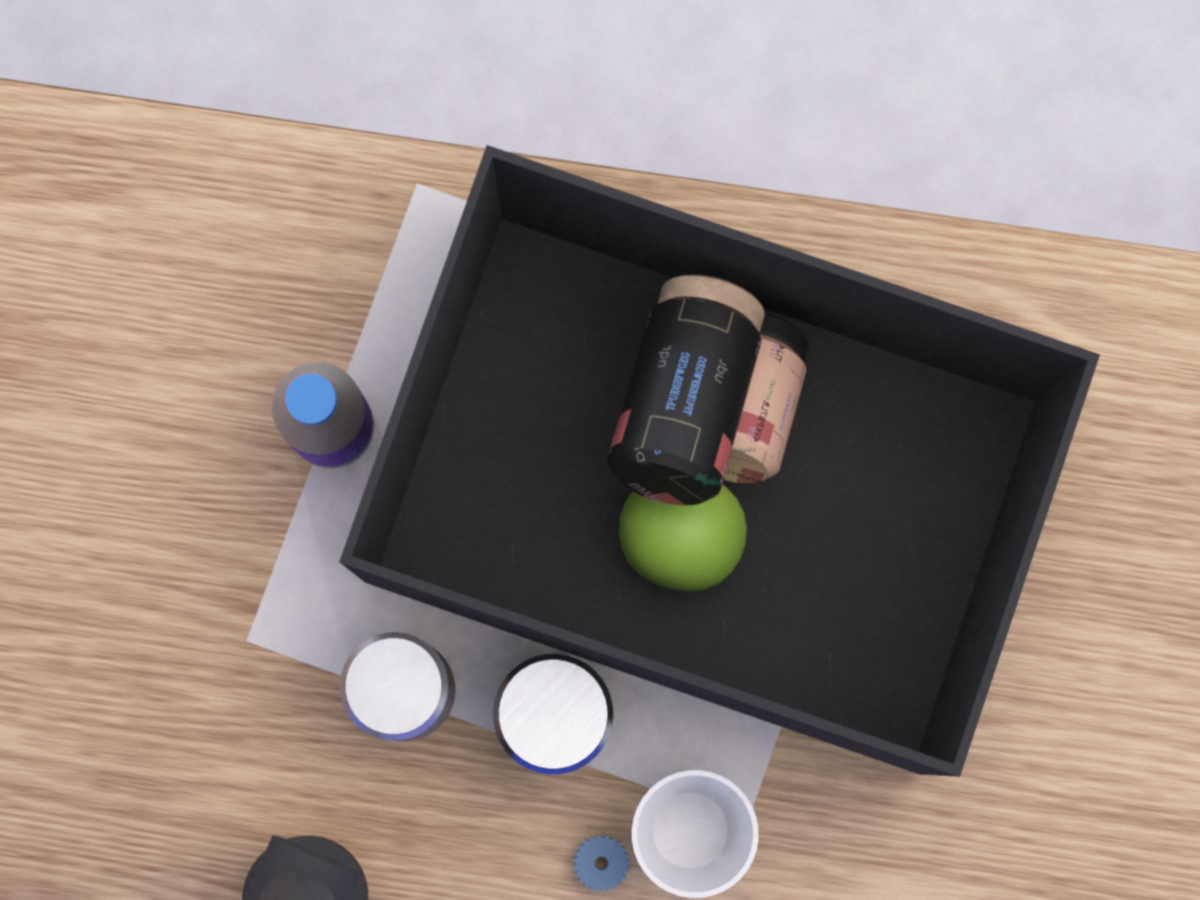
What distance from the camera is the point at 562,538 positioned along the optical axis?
2.056m

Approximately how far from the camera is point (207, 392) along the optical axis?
206.8 cm

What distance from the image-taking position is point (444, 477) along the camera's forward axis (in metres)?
2.059

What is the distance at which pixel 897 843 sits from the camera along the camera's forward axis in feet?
6.699

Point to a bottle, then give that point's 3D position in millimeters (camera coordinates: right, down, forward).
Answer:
[323,415], at (-167, -21, 1906)

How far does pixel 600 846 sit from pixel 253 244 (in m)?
0.454

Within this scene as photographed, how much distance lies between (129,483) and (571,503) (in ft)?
0.946

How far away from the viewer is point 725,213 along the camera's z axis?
6.828 feet

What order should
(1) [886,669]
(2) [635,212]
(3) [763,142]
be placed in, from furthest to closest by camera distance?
(3) [763,142]
(1) [886,669]
(2) [635,212]

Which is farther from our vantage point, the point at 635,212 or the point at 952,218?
the point at 952,218

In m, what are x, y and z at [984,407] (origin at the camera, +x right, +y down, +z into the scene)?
(0.251, -0.028, 2.065)

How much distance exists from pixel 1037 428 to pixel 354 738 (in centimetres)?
48.1

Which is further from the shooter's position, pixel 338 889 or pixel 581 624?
pixel 581 624

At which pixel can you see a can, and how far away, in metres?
(553,714), 1.938 metres

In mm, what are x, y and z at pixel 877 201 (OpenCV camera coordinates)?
(237, -212, 2699)

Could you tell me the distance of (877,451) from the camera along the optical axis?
206.2 cm

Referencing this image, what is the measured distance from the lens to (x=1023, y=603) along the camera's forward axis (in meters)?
2.057

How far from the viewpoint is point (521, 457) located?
206.1cm

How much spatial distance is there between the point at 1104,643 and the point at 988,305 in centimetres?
23.3
